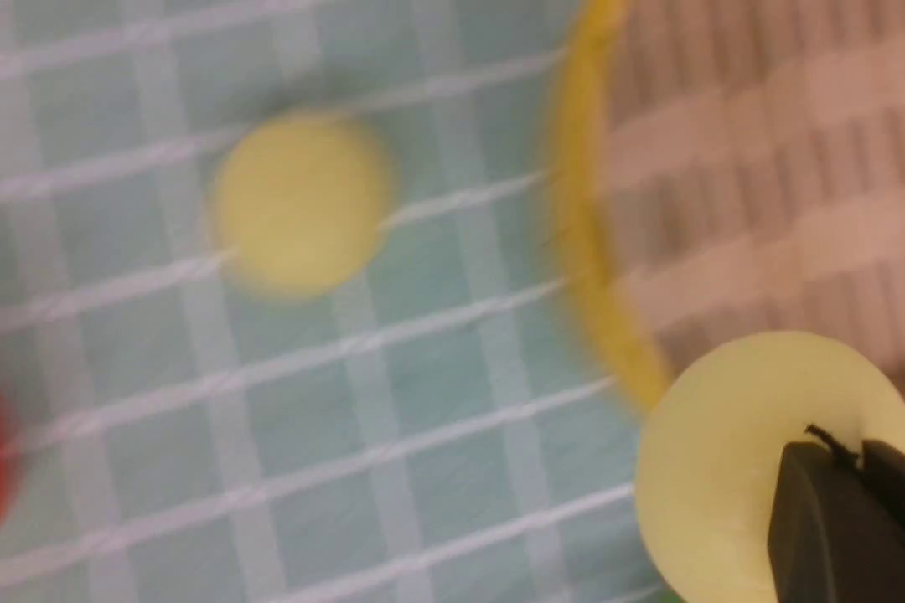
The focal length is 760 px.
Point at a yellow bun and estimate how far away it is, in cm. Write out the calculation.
Location: (303, 181)
Opposite edges: (261, 126), (344, 280)
Size in pixels = √((344 - 261)² + (280 - 126)²) = 175 px
Real size ≈ 5.6 cm
Depth = focal length × real size / size in pixels = 760 × 5.6 / 175 = 24.3 cm
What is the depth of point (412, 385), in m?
0.275
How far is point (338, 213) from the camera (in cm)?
24.2
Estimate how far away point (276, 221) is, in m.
0.242
